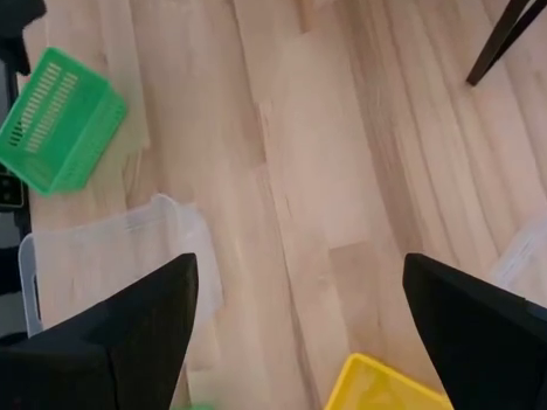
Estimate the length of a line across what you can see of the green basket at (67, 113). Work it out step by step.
True span ≈ 12.3 cm
Edges: (15, 102), (102, 152)
Span in pixels = √((102 - 15)² + (152 - 102)²) = 100 px
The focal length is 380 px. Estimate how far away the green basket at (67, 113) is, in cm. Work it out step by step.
Depth = focal length · true span / span in pixels = 380 · 12.3 / 100 = 46.7 cm
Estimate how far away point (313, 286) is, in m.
0.40
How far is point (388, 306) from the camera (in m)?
0.38
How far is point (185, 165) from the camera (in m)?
0.45
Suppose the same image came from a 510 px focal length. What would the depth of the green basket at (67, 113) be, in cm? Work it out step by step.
Depth = focal length · true span / span in pixels = 510 · 12.3 / 100 = 62.7 cm
